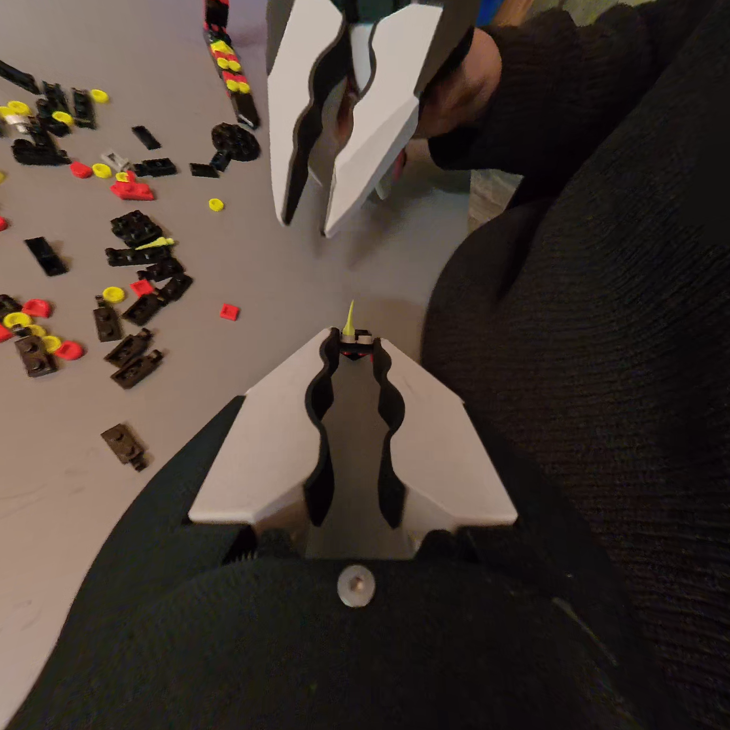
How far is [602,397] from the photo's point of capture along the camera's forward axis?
16.0 centimetres

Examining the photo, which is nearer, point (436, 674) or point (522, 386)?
point (436, 674)

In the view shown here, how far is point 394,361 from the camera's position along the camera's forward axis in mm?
114

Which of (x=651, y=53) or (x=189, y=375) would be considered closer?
(x=189, y=375)

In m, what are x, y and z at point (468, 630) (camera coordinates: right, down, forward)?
(0.015, 0.038, 0.045)

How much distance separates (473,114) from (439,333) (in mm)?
172

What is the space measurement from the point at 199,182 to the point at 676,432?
0.29 meters

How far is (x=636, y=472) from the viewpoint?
144 mm

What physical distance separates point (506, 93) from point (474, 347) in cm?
20.3

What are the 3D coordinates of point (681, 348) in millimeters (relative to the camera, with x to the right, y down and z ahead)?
(137, -7, 140)

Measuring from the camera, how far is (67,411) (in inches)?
5.20

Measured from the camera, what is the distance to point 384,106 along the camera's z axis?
5.21 inches

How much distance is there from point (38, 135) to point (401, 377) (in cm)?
23.4

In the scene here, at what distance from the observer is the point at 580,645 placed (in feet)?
0.14

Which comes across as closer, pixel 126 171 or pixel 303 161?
pixel 303 161

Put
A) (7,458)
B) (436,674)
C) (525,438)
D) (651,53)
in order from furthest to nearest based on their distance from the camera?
1. (651,53)
2. (525,438)
3. (7,458)
4. (436,674)

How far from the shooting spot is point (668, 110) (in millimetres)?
174

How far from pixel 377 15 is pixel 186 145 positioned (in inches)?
5.50

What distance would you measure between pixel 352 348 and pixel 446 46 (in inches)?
5.10

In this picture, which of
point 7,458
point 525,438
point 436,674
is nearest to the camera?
point 436,674

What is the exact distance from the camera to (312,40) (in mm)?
140

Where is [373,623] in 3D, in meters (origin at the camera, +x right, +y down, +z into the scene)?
(0.001, 0.037, 0.046)

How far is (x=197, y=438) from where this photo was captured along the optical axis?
8.1 cm
